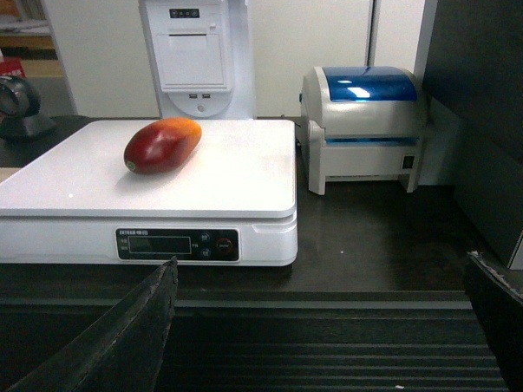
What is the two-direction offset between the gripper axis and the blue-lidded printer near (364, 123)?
Right: 97 mm, down: 96 mm.
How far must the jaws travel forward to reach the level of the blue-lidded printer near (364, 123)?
400 mm.
